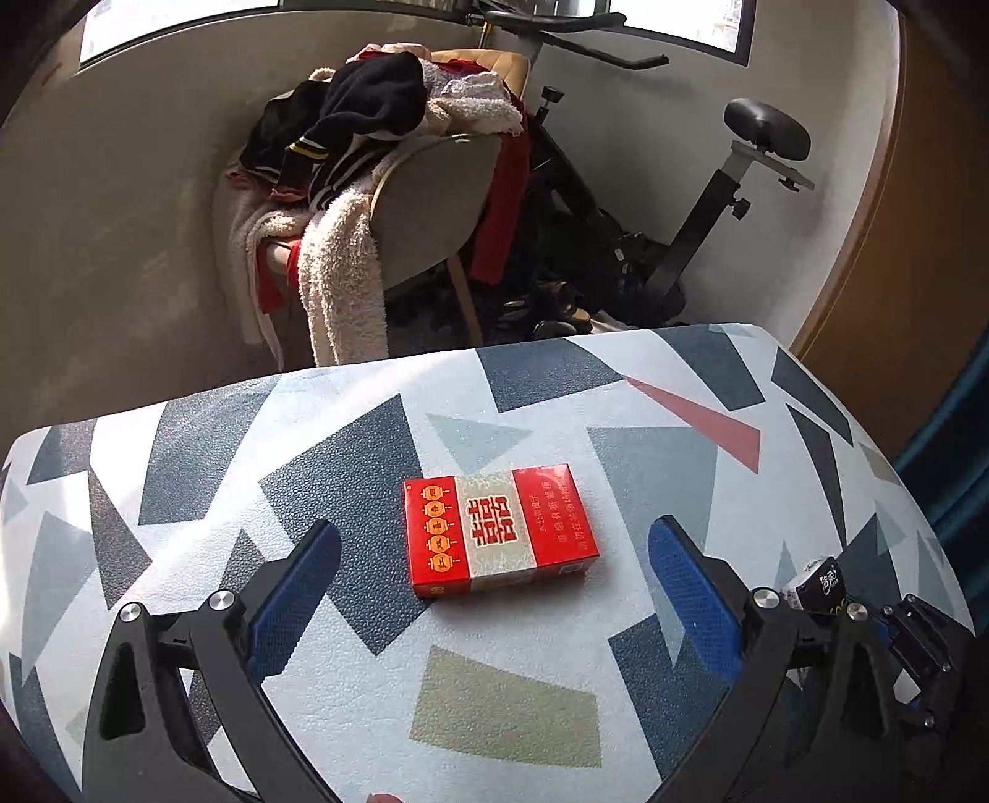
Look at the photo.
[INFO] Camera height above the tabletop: 185 millimetres
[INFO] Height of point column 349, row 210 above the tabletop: 35 millimetres
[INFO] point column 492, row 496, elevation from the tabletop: 23 millimetres
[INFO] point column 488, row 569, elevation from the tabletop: 22 millimetres
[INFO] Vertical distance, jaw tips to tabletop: 66 millimetres
